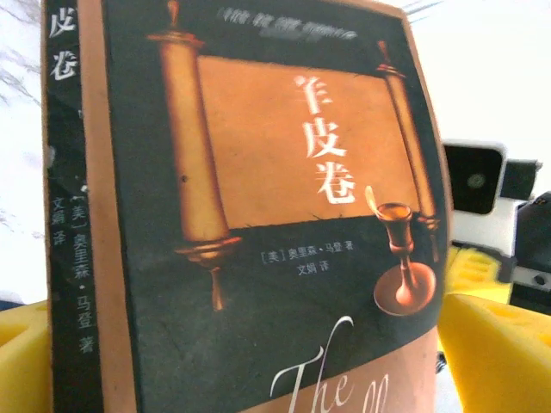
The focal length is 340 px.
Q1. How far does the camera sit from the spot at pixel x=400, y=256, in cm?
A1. It's roughly 8.7 centimeters from the lens.

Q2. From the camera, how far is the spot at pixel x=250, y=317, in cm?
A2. Looks like 6.6 centimeters.

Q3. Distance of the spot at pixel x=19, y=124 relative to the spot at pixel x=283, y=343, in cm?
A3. 33.2 centimeters or so.

